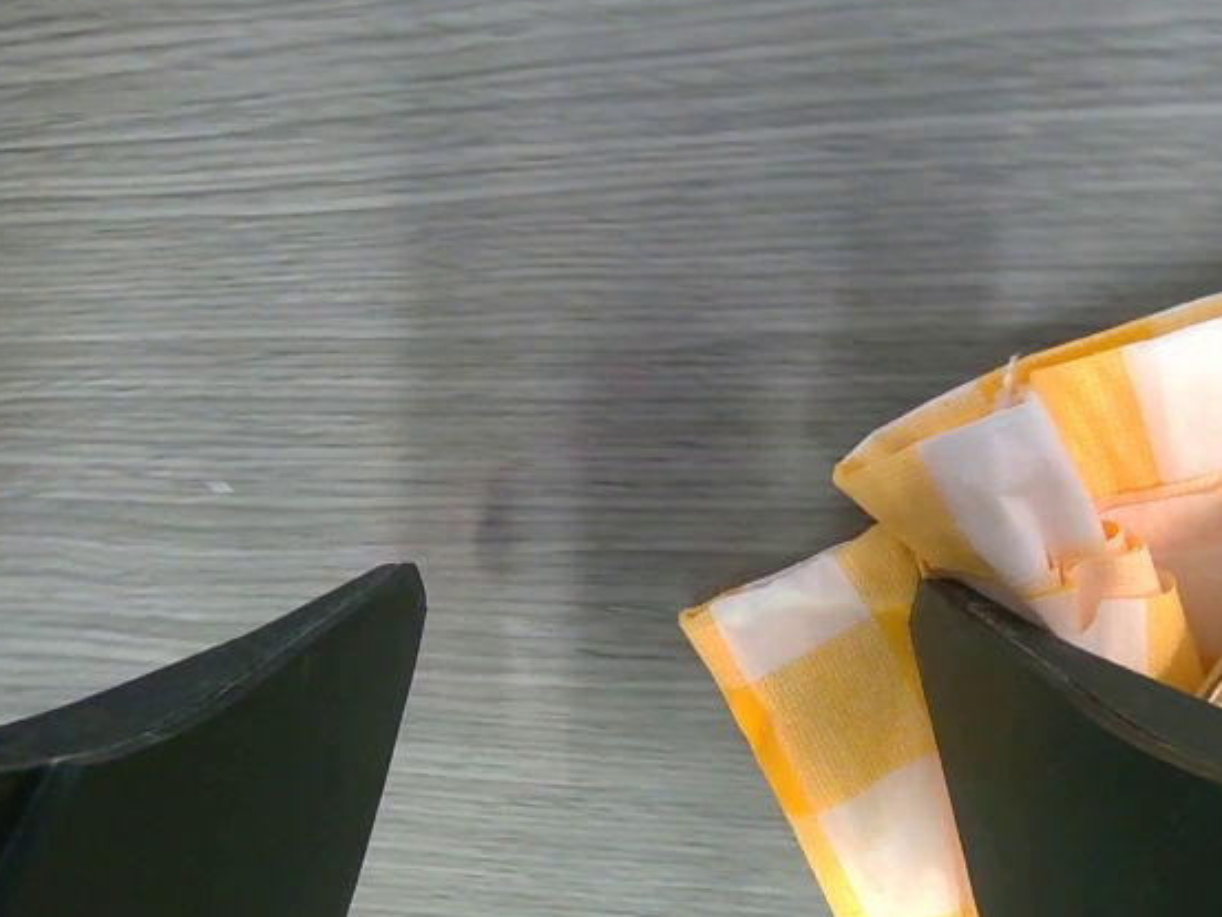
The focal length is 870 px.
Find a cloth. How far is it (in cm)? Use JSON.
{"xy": [1125, 485], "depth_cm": 12.9}
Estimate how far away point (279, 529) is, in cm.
17.2
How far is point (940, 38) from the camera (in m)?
0.136
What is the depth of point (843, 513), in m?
0.153
